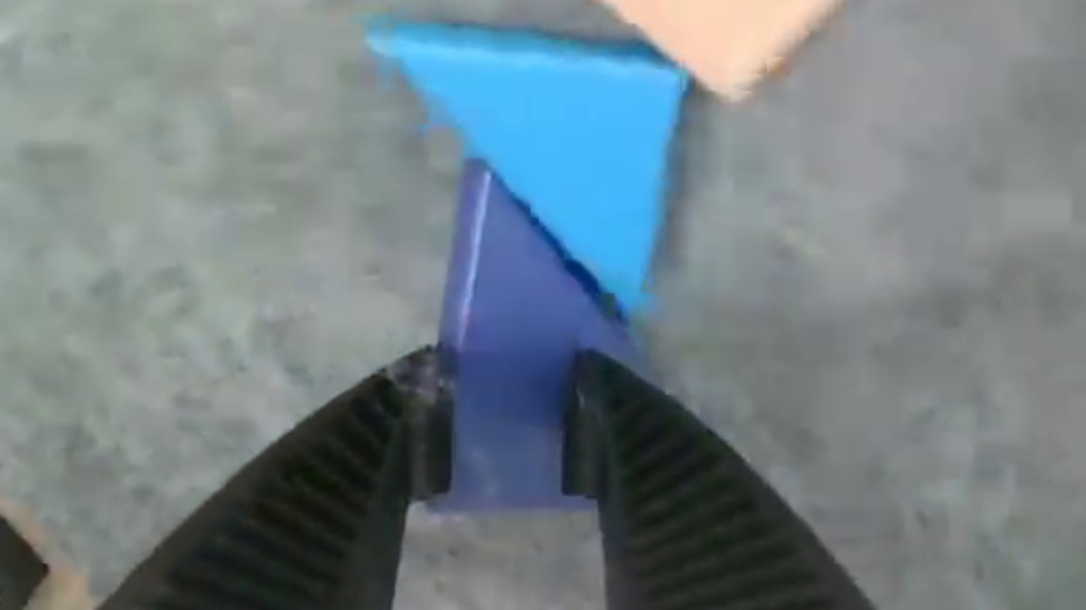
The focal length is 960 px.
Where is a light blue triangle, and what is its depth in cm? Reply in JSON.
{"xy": [569, 119], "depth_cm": 11.0}
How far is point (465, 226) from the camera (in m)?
0.117
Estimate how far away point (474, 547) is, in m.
0.150
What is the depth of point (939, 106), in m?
0.116
